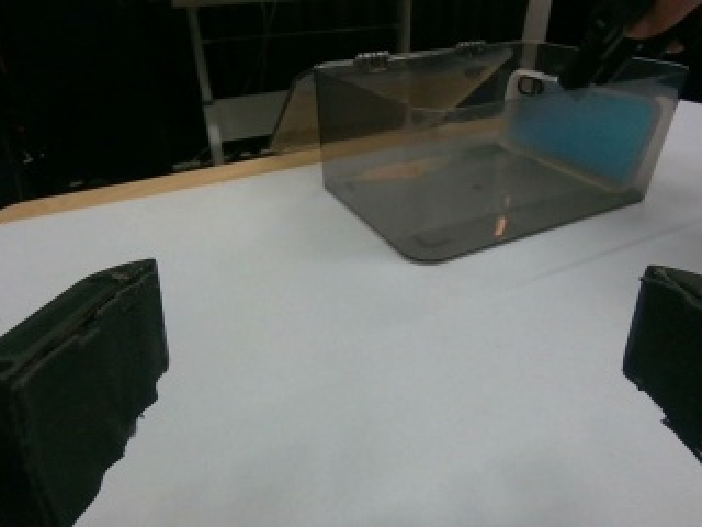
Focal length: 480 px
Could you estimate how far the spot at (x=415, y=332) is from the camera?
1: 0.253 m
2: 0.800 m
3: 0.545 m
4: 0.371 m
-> 1
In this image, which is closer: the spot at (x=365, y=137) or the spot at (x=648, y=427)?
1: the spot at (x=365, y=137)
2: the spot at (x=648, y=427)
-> 2
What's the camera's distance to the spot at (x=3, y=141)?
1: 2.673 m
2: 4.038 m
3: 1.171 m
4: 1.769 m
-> 3
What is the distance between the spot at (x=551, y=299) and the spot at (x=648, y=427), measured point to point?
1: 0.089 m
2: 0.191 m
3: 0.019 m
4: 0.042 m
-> 1
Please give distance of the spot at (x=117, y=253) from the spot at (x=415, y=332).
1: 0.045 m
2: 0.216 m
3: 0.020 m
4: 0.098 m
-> 2
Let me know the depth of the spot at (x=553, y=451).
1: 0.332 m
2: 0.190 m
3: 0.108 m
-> 2
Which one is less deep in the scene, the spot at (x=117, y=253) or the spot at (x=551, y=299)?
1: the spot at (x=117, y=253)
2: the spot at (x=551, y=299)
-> 2
